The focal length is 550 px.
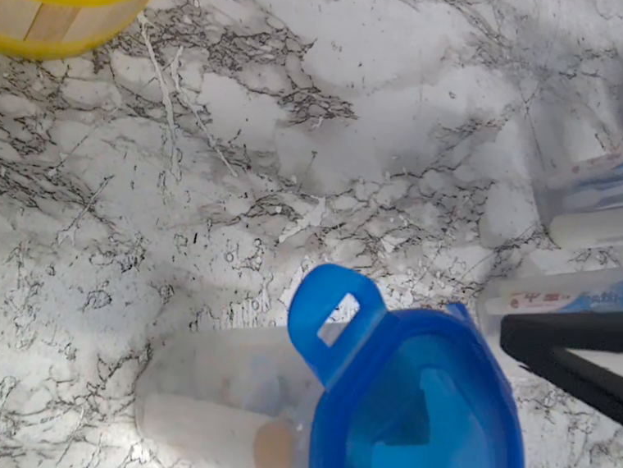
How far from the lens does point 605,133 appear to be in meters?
0.626

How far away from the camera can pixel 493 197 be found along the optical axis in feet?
1.601

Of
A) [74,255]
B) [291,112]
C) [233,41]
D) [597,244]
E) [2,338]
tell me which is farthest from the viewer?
[597,244]

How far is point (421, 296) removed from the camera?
415mm

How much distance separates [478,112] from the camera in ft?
1.609

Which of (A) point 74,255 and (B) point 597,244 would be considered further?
(B) point 597,244

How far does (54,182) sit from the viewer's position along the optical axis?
0.801 feet

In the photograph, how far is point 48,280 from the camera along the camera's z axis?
9.36 inches

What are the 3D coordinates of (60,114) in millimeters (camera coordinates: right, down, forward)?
(-123, -56, 250)

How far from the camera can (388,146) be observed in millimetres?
412

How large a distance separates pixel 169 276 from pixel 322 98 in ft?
0.525

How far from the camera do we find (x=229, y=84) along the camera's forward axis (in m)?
0.324

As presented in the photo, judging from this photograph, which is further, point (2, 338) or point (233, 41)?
point (233, 41)

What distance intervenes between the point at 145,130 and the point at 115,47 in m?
0.045

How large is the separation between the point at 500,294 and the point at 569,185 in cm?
12.3

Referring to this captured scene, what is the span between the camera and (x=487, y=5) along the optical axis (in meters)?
0.520

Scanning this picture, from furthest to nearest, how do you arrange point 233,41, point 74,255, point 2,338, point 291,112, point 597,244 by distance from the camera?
point 597,244, point 291,112, point 233,41, point 74,255, point 2,338

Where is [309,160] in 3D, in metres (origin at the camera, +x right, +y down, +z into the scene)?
(-0.004, -0.044, 0.361)

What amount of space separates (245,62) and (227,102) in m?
0.030

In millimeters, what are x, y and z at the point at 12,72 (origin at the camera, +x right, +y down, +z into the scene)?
(-141, -73, 235)

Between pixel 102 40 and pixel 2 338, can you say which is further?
pixel 102 40

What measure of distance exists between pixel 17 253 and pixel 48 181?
3.6cm

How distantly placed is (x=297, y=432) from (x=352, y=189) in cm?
23.8
